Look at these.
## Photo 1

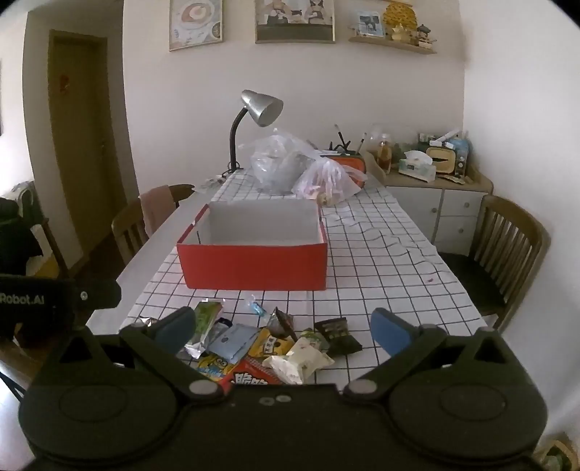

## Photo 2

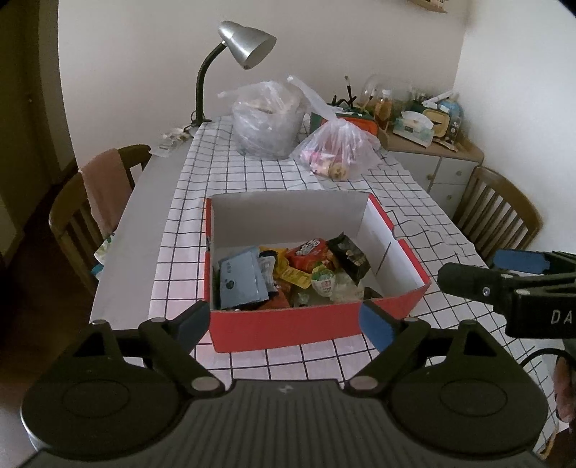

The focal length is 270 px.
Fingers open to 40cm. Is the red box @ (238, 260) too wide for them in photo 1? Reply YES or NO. NO
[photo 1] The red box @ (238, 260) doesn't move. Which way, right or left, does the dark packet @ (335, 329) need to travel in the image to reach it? left
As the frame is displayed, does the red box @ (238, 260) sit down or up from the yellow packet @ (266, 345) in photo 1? up
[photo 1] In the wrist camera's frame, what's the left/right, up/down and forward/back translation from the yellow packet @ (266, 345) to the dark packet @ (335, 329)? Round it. 10cm right; 2cm up; 1cm forward
